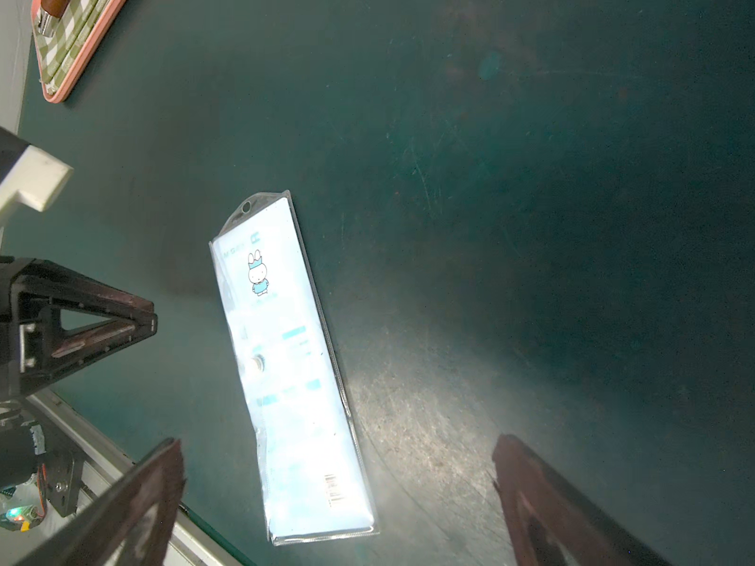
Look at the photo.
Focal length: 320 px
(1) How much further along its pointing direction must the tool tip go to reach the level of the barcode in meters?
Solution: 0.070 m
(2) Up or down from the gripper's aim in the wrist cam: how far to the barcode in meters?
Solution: 0.124 m down
